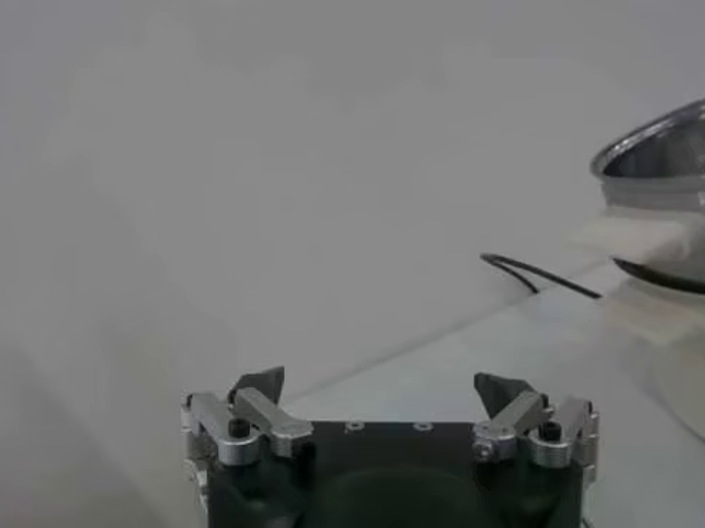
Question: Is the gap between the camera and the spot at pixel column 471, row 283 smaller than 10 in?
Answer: no

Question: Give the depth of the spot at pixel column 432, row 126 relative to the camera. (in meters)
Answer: approximately 0.628 m

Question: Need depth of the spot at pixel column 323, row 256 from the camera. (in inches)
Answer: approximately 25.2 in

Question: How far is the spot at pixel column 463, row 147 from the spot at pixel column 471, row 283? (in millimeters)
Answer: approximately 195 mm

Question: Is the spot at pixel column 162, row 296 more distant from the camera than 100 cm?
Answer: no

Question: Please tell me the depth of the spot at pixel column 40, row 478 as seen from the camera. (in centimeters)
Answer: approximately 64.5 cm

